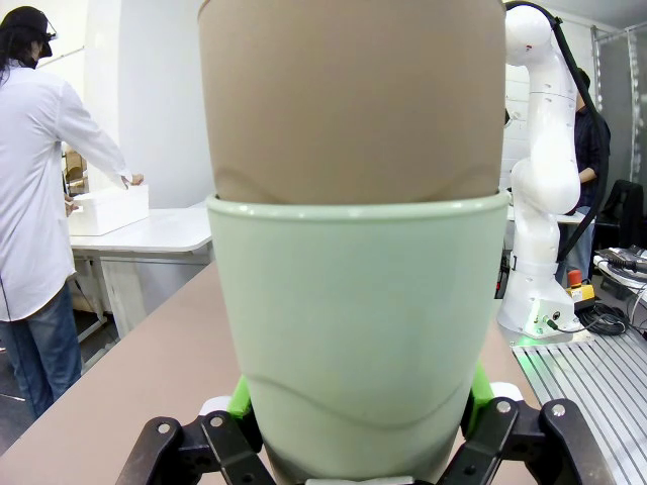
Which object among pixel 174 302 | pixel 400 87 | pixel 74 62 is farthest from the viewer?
pixel 74 62

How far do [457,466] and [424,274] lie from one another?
47 millimetres

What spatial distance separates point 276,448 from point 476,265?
7.3 centimetres

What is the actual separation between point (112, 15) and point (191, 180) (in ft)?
4.324

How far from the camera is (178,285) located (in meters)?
2.208

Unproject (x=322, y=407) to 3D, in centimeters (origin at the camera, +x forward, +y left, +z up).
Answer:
(7.9, 0.0, -3.6)

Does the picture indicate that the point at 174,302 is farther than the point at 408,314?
Yes

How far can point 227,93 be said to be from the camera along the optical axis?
0.212 ft

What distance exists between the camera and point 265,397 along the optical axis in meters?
0.086

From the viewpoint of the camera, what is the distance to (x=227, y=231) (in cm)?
7.1

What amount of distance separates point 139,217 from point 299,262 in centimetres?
157.4

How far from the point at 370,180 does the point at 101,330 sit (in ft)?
8.771

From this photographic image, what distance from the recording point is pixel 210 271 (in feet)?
2.699

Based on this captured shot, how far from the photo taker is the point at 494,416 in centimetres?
8.5

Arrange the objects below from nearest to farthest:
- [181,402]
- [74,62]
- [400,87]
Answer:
[400,87] → [181,402] → [74,62]

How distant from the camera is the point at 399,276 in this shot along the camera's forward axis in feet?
0.214

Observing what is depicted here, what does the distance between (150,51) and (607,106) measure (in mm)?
4431

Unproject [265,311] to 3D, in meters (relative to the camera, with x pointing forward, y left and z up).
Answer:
(0.074, 0.012, -0.013)

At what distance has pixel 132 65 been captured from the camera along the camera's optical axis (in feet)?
5.506

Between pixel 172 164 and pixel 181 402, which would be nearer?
pixel 181 402

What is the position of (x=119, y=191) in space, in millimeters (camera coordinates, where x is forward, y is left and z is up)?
(1291, 811, 230)

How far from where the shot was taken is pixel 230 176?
0.233 feet

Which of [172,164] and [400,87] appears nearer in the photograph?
[400,87]
